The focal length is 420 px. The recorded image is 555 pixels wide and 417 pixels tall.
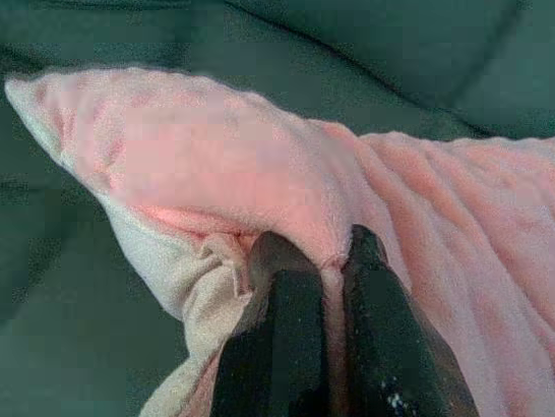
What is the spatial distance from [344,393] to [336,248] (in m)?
0.029

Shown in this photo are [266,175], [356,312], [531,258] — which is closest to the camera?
[356,312]

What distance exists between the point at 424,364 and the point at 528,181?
153 millimetres

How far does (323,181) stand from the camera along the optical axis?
0.099 m

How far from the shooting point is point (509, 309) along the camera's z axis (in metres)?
0.124

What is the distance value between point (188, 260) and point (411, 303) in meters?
0.069

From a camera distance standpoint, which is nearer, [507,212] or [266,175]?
[266,175]

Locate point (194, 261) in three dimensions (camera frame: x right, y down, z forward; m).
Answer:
(-0.023, 0.015, 0.118)

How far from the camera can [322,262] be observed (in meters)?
0.083

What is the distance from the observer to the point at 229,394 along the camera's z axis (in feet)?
0.202

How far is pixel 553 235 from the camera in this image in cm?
15.9

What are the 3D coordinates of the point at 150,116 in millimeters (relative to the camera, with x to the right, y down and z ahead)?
(-42, -30, 139)

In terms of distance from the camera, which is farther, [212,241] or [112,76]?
[112,76]

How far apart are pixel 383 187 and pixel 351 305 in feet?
0.260

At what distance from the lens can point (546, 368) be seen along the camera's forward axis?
0.117 meters

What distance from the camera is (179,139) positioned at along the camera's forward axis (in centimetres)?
12.5

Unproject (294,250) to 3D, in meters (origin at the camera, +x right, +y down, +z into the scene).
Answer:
(0.004, 0.009, 0.089)

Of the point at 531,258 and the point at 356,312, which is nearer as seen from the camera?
the point at 356,312

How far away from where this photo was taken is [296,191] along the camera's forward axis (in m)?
0.096

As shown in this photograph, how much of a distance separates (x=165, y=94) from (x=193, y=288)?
7.1cm

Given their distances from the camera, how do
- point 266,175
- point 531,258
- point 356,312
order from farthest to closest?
point 531,258 → point 266,175 → point 356,312

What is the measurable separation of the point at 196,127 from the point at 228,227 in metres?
0.035

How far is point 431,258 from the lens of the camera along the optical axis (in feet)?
0.398
